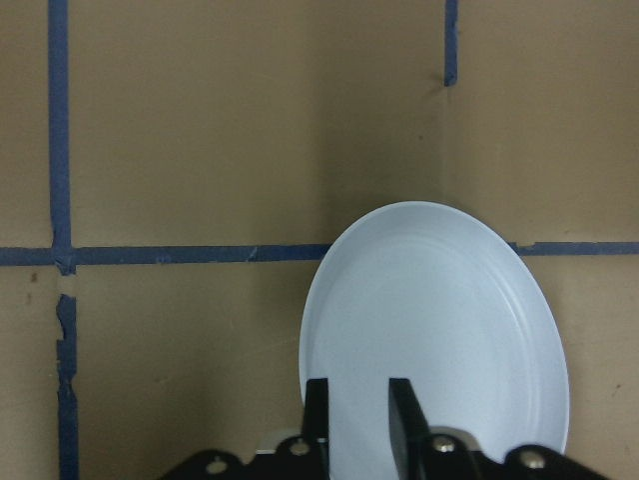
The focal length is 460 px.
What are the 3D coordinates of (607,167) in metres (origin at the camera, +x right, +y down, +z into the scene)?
(0.223, -0.058, 0.361)

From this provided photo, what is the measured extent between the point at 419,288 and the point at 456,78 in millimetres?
149

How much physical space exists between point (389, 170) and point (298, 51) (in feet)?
0.316

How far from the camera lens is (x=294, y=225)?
0.294m

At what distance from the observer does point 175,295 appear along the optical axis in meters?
0.276

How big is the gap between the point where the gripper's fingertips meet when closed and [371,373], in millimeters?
150

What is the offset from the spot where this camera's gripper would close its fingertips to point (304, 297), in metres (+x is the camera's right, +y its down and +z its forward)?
(-0.024, -0.022, 0.137)

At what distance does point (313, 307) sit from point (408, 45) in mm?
187

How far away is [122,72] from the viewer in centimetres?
26.6

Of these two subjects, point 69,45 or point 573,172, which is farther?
point 573,172

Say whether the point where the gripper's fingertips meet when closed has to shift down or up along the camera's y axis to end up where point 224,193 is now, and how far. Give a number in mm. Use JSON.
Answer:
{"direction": "up", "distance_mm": 87}

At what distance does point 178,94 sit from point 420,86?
0.159 m

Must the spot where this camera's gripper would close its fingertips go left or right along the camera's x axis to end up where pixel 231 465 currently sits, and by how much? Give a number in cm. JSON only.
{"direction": "left", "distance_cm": 3.3}

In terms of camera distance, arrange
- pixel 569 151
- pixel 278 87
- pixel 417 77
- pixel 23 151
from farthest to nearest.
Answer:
pixel 569 151
pixel 417 77
pixel 278 87
pixel 23 151

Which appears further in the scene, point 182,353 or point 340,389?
point 340,389

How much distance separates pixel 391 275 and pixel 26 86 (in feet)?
0.790

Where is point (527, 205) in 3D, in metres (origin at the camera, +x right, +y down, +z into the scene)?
(0.151, -0.027, 0.341)

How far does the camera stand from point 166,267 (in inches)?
10.79

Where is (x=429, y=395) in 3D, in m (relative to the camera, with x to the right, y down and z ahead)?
(0.074, 0.105, 0.318)

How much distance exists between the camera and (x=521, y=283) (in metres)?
0.316

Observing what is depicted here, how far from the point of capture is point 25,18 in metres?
0.252

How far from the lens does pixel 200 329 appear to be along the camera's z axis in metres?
0.280

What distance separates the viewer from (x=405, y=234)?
303 millimetres

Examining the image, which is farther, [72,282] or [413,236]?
[413,236]

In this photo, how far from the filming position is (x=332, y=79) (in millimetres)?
299

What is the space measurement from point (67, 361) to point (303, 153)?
7.23 inches

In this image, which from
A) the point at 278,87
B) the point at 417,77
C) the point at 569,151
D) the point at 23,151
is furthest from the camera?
the point at 569,151
